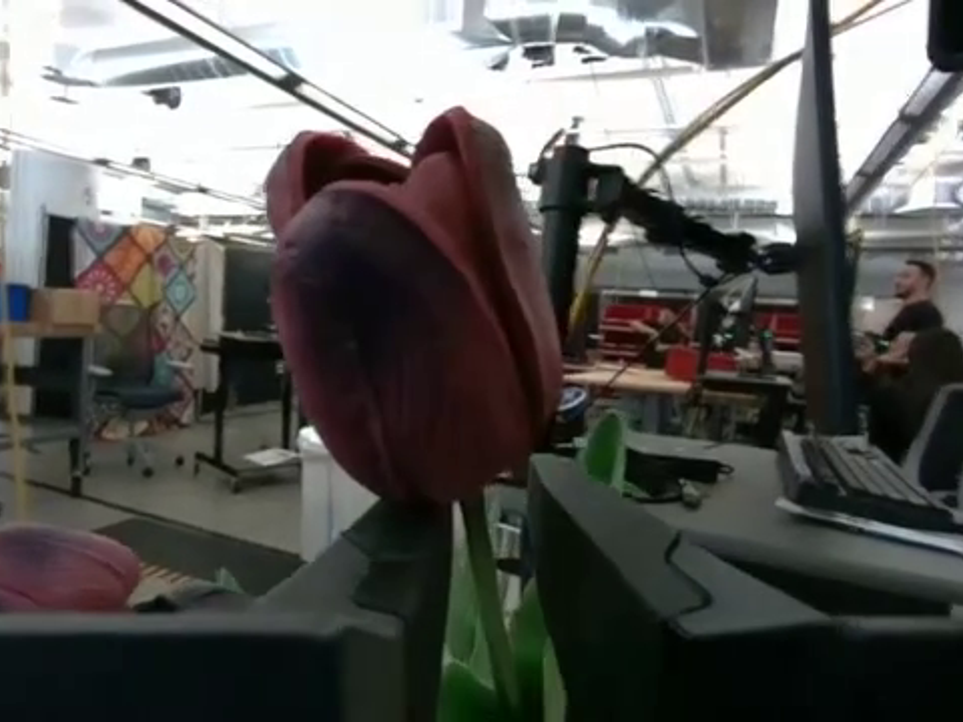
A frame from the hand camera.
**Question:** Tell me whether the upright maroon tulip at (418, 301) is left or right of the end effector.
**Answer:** left

